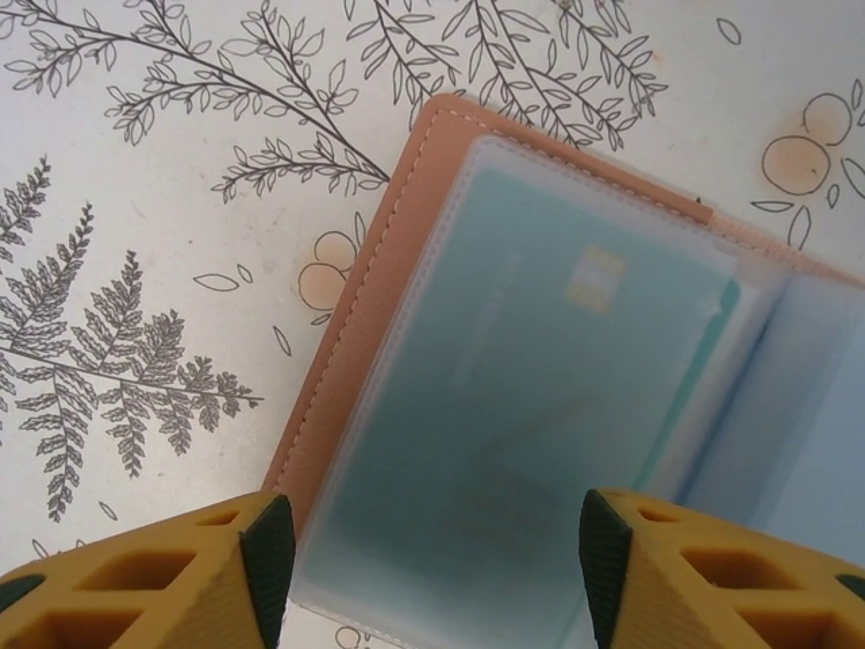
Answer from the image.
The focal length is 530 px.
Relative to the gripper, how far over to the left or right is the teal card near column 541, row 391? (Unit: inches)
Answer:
0.8 right
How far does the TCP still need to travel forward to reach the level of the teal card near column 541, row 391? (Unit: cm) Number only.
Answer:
1.6
